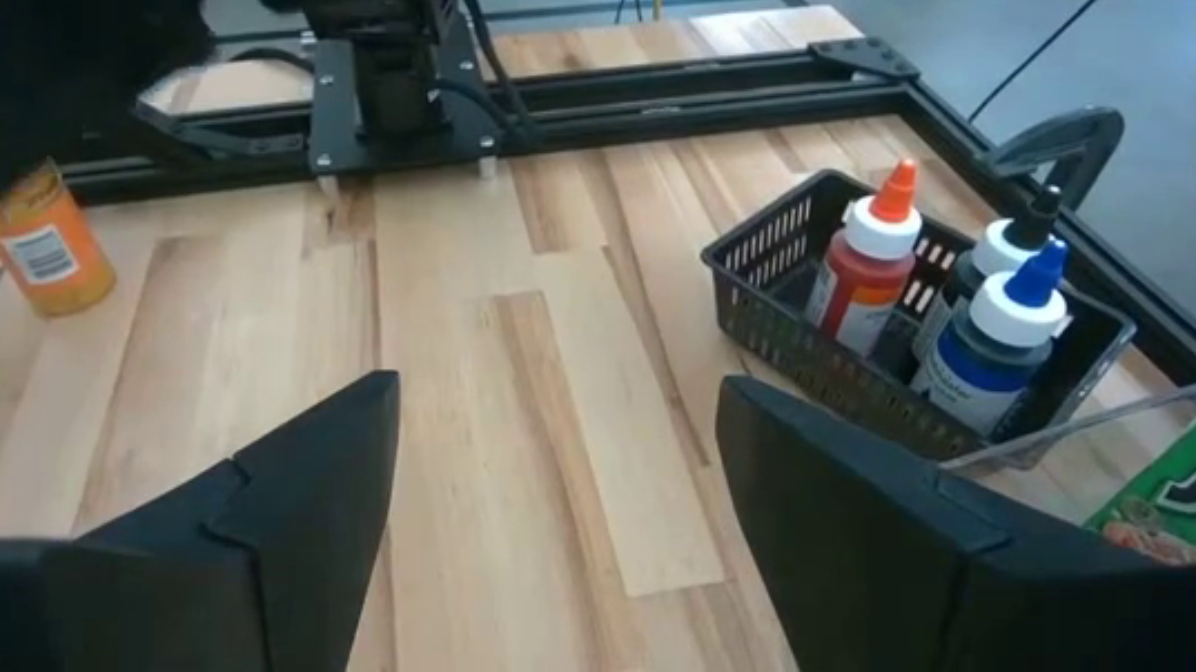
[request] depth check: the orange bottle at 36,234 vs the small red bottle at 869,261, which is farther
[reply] The orange bottle sits farther back.
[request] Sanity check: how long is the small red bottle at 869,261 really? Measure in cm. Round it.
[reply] About 8 cm.
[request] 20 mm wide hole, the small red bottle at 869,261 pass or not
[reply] No.
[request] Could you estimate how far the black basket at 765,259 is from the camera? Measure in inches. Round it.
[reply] About 15 in.
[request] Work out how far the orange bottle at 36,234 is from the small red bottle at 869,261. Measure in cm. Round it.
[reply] My estimate is 40 cm.
